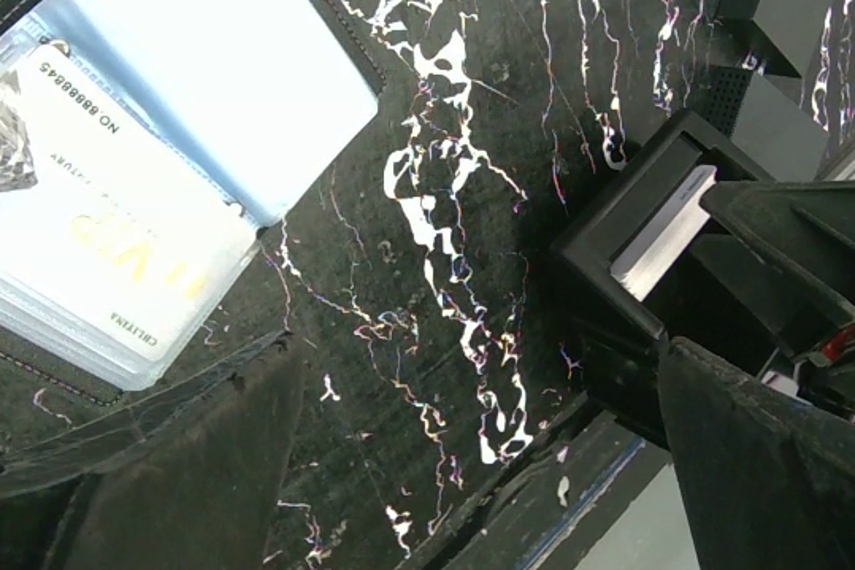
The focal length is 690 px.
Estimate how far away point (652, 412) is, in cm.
39.5
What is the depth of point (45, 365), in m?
0.213
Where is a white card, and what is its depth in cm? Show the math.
Location: (121, 240)
Endpoints: (15, 283), (149, 130)
Size in pixels = sqrt((149 - 15)^2 + (283 - 130)^2) = 203 px
Real size: about 5.5 cm
Distance = focal length * real size / size in pixels = 690 * 5.5 / 203 = 18.7 cm
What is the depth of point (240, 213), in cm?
23.0
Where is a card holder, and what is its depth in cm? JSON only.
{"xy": [73, 173], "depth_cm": 18.9}
